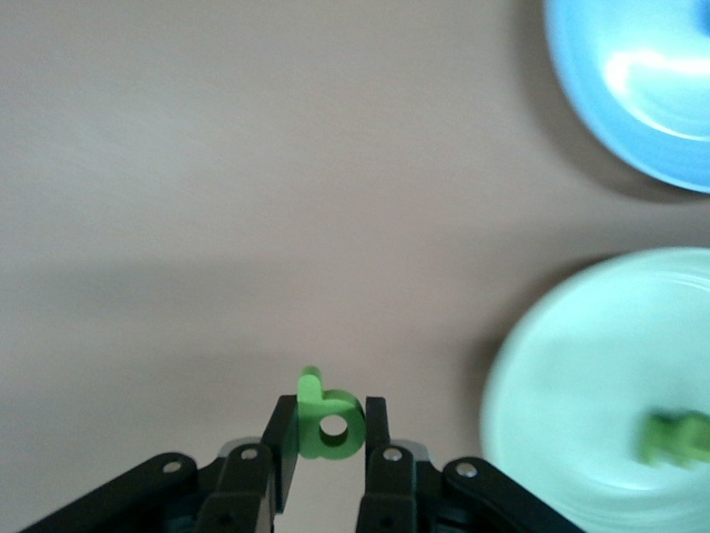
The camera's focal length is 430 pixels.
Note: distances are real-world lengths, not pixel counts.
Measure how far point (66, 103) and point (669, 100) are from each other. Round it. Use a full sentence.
As the crow flies, point (66, 103) to point (669, 100) is 34 cm.
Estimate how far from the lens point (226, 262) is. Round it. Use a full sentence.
In this image, the depth of point (226, 262) is roughly 27 cm.
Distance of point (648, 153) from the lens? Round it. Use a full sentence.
The scene depth at point (648, 153) is 22 cm.
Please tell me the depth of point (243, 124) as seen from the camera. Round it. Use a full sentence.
From the lens, point (243, 124) is about 25 cm away.
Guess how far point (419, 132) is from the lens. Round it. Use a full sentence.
The z-distance from the camera to point (419, 132) is 24 cm.
